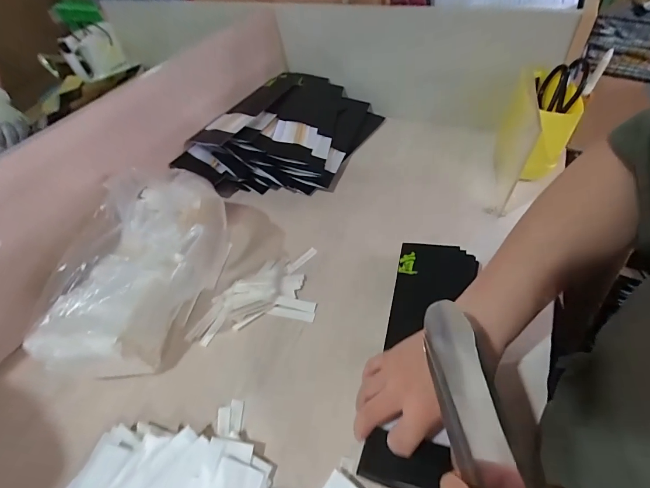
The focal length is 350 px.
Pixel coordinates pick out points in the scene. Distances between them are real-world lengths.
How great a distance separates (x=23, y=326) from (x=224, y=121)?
45.6 cm

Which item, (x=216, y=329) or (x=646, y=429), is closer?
(x=646, y=429)

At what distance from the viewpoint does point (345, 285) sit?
0.47 m

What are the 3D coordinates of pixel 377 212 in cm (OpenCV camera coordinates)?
(8.8, -5.3, 57.9)

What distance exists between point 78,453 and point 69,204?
1.049 feet

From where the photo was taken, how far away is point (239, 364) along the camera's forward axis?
42.7 cm

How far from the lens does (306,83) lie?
0.72 m

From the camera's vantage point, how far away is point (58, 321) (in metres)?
0.36

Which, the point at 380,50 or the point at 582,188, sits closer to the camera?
the point at 582,188

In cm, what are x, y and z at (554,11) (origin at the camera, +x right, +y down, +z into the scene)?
(37.0, -37.5, 55.9)

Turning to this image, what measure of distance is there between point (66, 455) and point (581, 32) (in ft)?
2.72

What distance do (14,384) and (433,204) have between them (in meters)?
0.62

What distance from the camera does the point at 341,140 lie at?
793 millimetres

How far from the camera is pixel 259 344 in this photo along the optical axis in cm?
43.9

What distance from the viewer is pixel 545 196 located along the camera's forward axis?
0.33 metres

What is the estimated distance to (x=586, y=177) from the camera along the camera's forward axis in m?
0.31

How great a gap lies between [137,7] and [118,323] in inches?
32.09

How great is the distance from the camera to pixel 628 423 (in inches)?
8.24

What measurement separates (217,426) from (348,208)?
1.207 ft

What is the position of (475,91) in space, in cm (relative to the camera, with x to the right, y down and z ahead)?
(30.3, -30.8, 70.0)

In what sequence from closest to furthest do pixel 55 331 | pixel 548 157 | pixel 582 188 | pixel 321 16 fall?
pixel 582 188
pixel 55 331
pixel 548 157
pixel 321 16

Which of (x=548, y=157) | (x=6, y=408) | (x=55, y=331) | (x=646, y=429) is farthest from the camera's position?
(x=548, y=157)

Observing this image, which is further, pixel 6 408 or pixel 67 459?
pixel 6 408
